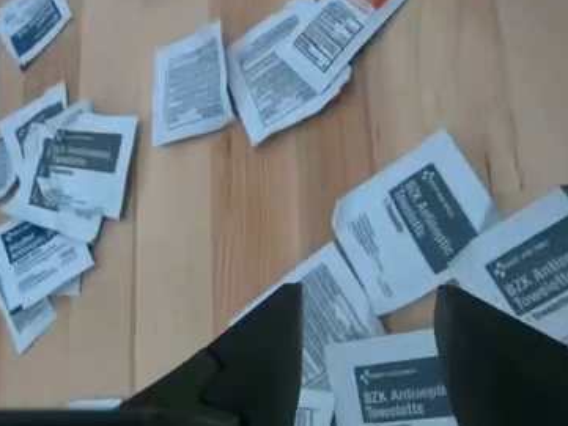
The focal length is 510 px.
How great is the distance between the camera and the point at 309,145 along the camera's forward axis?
214 millimetres

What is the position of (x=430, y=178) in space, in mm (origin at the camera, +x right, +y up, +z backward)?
(54, 13, -186)

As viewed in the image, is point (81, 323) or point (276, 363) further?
point (81, 323)

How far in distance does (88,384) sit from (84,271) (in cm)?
5.4

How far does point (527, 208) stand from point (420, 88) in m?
0.062

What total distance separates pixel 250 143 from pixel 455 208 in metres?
0.095

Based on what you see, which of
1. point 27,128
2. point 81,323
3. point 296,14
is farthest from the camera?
point 27,128

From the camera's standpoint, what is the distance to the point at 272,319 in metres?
0.087

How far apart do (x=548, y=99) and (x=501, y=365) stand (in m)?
0.132

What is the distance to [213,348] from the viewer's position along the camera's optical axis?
7.7cm

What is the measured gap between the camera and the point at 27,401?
0.869 ft

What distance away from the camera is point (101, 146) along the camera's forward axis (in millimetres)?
257

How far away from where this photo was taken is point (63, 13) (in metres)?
0.307

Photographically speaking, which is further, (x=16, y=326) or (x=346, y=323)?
(x=16, y=326)

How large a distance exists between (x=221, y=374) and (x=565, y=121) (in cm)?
15.4

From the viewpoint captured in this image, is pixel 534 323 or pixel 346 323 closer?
pixel 534 323

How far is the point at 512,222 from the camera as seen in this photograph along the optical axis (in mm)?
168

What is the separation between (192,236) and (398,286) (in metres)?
0.098

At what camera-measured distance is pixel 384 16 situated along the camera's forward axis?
0.206 meters

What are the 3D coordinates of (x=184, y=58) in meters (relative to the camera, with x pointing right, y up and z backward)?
(-0.047, 0.075, -0.252)

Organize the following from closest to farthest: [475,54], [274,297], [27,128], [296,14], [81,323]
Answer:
1. [274,297]
2. [475,54]
3. [296,14]
4. [81,323]
5. [27,128]

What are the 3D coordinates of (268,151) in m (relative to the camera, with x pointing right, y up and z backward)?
(-0.006, 0.027, -0.223)

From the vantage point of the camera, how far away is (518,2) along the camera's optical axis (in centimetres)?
18.3
